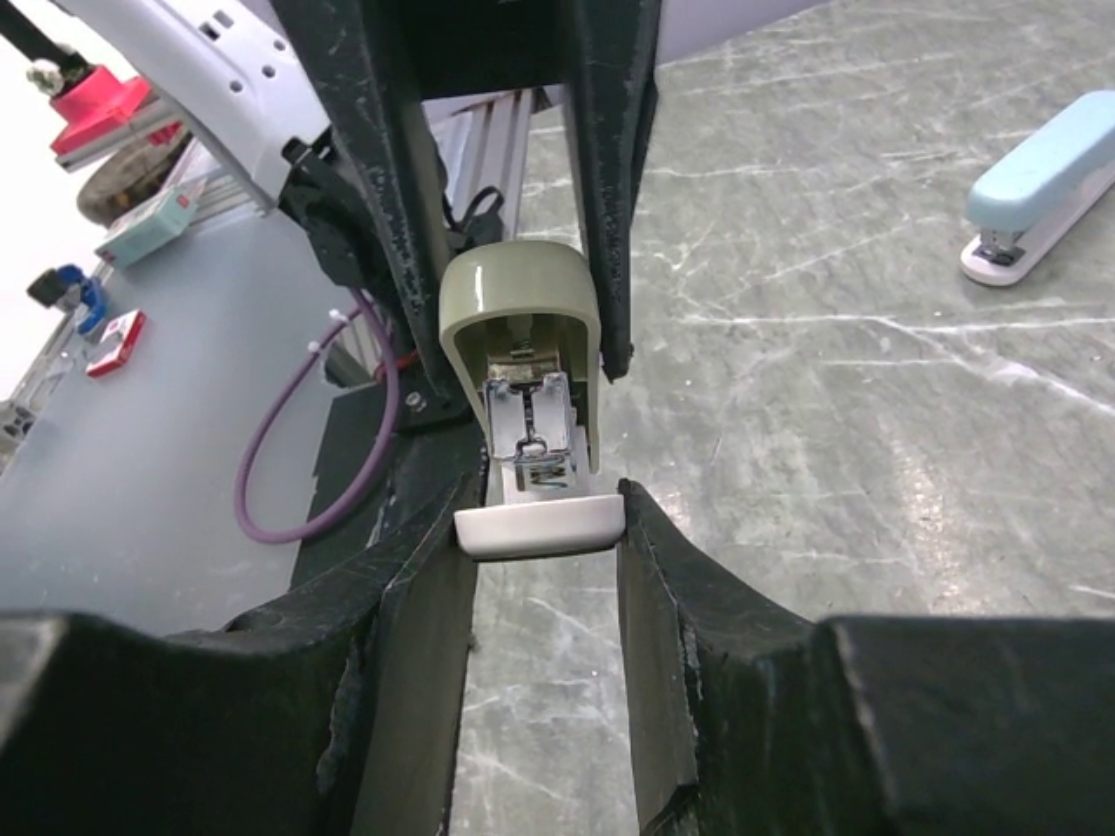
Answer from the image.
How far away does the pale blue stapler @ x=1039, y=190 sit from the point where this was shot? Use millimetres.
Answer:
293 millimetres.
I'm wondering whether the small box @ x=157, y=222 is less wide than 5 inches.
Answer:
Yep.
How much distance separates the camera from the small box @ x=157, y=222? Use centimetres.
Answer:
73.2 centimetres.
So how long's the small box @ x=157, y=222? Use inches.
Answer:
5.1 inches.
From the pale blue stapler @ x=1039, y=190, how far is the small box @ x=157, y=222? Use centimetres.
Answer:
78.9 centimetres.
